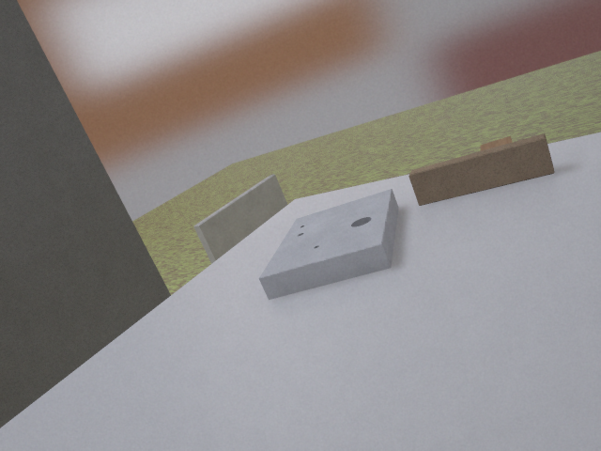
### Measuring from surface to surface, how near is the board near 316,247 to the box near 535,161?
2 cm

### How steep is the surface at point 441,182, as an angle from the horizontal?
90 deg

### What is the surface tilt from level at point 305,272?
90 deg

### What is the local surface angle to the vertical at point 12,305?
0 deg

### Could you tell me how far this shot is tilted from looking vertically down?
74 deg

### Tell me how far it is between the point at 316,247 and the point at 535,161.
17 cm

